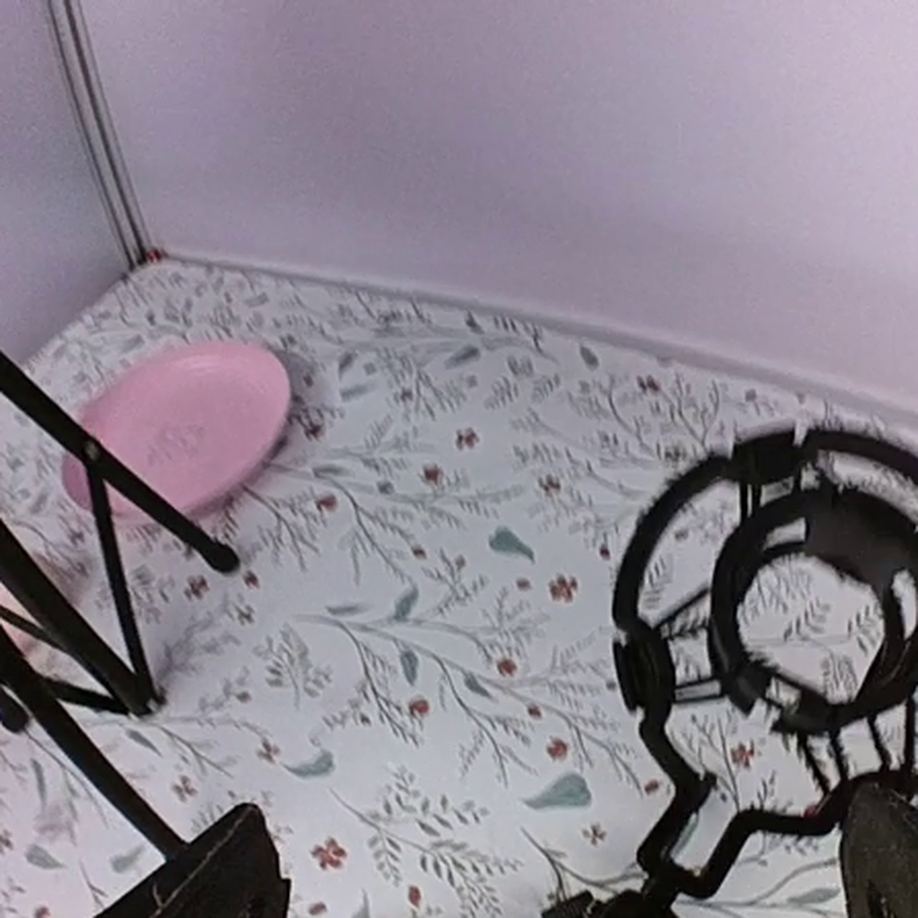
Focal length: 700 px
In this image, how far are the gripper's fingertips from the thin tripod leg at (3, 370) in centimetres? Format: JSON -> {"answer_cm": 27.3}
